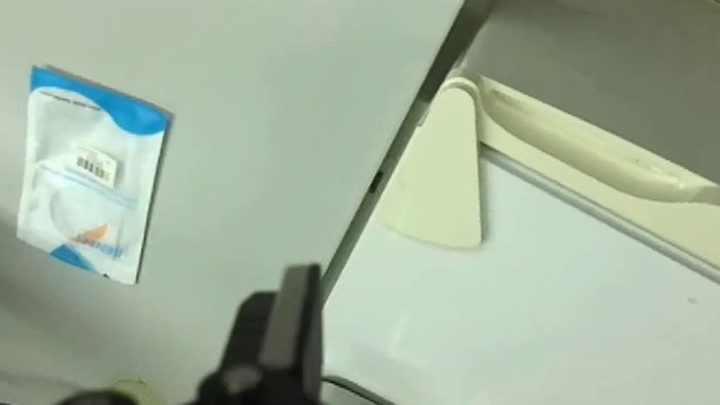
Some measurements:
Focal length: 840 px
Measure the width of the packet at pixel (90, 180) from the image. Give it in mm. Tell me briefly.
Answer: The real width of the packet at pixel (90, 180) is roughly 122 millimetres.
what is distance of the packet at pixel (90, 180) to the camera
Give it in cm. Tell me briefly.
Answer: Looking through the camera, the packet at pixel (90, 180) is about 72.9 centimetres away.
